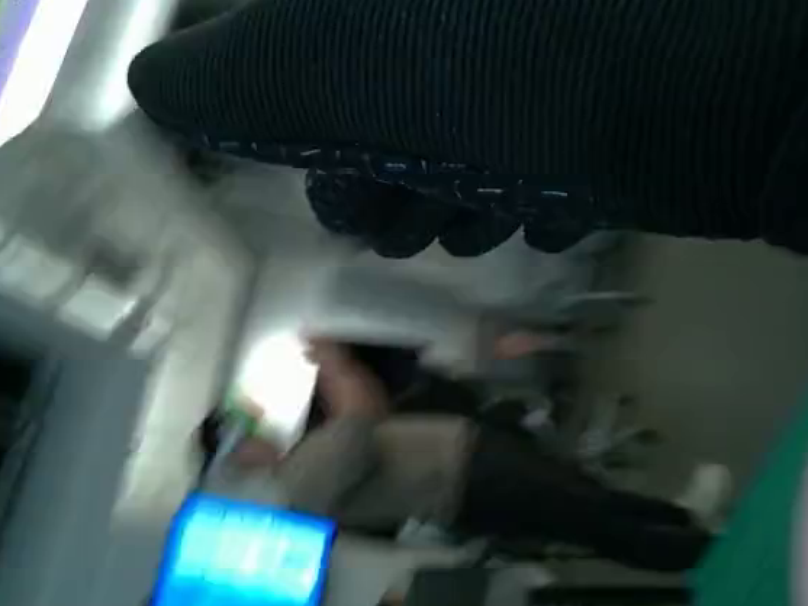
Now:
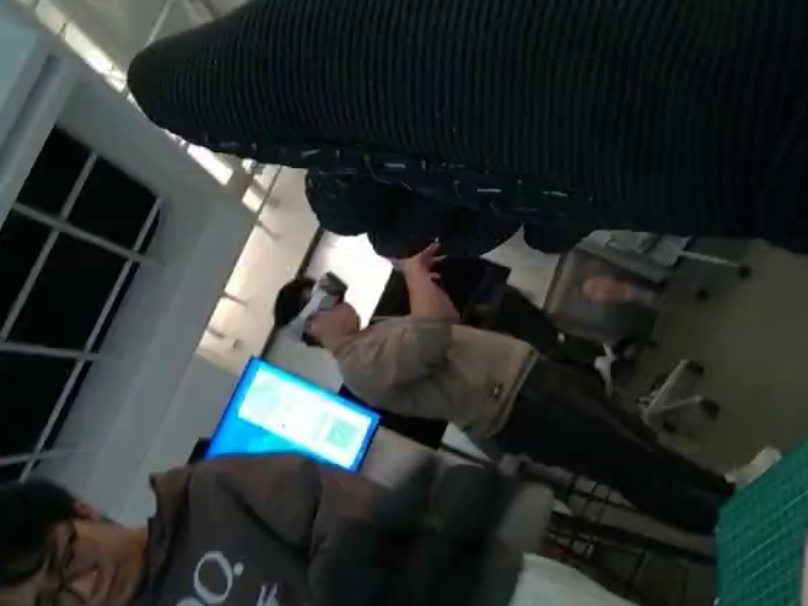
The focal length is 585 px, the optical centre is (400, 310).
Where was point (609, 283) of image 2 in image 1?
[524, 336]
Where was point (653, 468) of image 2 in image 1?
[613, 517]
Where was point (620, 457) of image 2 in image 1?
[578, 515]
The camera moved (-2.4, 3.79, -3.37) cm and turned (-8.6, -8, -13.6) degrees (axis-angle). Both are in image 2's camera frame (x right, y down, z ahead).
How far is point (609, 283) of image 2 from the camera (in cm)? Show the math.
In image 1: (524, 336)
Lens distortion: small
Without the rotation = (524, 336) rotated by (8.6, 8, 13.6) degrees = (612, 288)
Parallax in y = 288 - 283 = 5 px, too small to triangulate
Depth by eye: about 429.2 cm
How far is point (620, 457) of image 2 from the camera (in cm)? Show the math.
In image 1: (578, 515)
Lens distortion: small
Without the rotation = (578, 515) rotated by (8.6, 8, 13.6) degrees = (616, 474)
Parallax in y = 474 - 457 = 17 px
Pixels from centre = 474 - 310 = 164 px
Depth = (focal length * move down - pixels from centre * move ahead) / parallax = (585 * 3.79 - 164 * (-3.37)) / 17 = (2217.15 - (-552.68)) / 17 = 2769.83 / 17 = 162.9 cm
